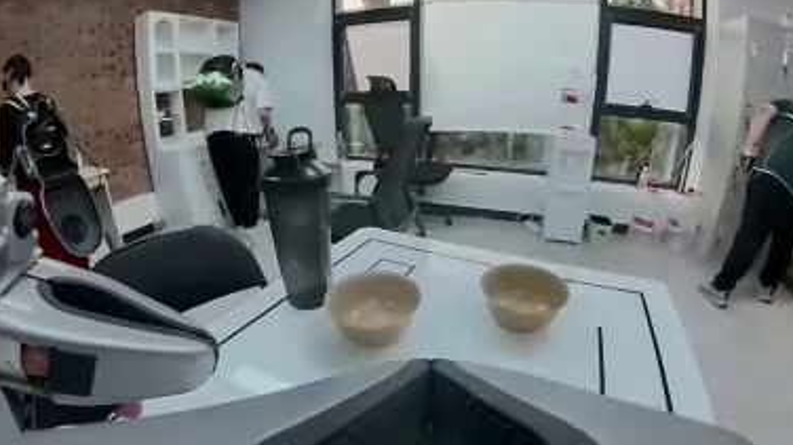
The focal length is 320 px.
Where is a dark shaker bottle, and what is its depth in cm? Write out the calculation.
Position in the image: (304, 214)
Edge pixels: (268, 218), (330, 218)
Span in the image = 330 − 268 = 62 px
Real span ≈ 8.0 cm
Distance from the camera = focal length × real span / span in the image = 320 × 8.0 / 62 = 41.3 cm
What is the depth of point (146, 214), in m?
2.350
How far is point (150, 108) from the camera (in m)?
2.119
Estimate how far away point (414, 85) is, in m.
3.072
